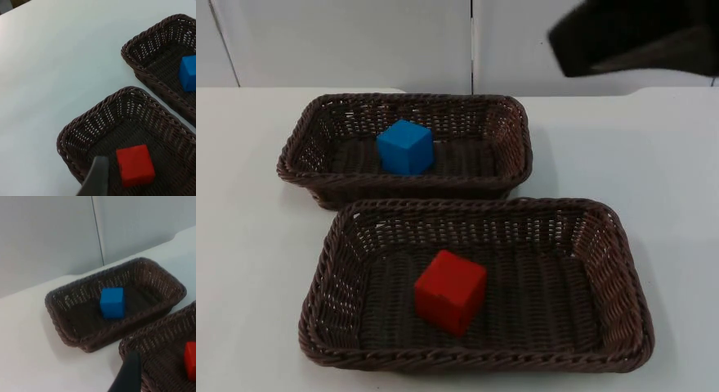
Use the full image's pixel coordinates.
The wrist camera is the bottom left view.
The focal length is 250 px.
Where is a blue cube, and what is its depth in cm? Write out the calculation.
Location: (112, 302)
Edges: (112, 287), (112, 319)
Size in the image = 319 − 287 = 32 px
Actual size ≈ 7.3 cm
Distance = focal length × actual size ÷ size in the image = 250 × 7.3 ÷ 32 = 57.0 cm
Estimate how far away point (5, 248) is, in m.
0.64
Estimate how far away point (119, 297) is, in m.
0.56
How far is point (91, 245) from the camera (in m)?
0.76
